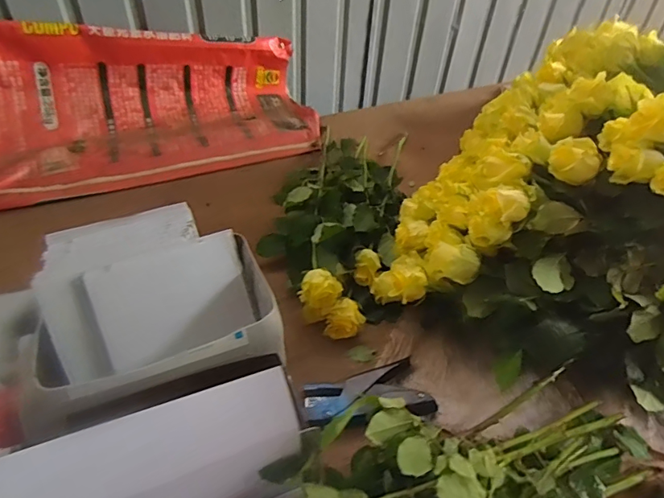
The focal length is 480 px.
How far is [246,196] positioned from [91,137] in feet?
1.222

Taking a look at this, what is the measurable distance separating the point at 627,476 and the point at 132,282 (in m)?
0.545

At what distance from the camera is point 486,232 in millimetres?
547

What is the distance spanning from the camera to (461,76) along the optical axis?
141.6cm

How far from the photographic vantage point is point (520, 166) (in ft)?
1.810

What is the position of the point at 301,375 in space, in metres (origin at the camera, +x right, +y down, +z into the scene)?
(-0.037, 0.156, 0.594)

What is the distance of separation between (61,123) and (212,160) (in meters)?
0.316

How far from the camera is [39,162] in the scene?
33.93 inches

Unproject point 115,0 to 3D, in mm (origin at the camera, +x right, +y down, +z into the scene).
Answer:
(-407, -468, 897)

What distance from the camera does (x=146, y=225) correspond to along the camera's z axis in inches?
21.42

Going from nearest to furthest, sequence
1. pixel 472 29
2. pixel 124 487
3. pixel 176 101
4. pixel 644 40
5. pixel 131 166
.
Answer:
pixel 124 487
pixel 644 40
pixel 131 166
pixel 176 101
pixel 472 29

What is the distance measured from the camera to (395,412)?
46.1cm

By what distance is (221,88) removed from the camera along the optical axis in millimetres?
1076

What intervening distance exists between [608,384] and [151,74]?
3.266ft

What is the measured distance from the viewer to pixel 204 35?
993 mm

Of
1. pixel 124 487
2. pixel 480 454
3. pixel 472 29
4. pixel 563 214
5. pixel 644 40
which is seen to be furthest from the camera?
pixel 472 29

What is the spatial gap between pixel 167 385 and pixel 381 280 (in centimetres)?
31.0

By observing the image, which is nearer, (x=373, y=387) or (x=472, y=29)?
(x=373, y=387)

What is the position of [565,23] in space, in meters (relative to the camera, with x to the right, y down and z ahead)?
(0.701, -0.677, 1.404)

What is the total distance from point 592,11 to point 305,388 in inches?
60.19

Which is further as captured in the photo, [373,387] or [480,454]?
[373,387]

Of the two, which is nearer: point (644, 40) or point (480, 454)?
point (480, 454)

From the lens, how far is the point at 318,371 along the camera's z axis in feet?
1.975
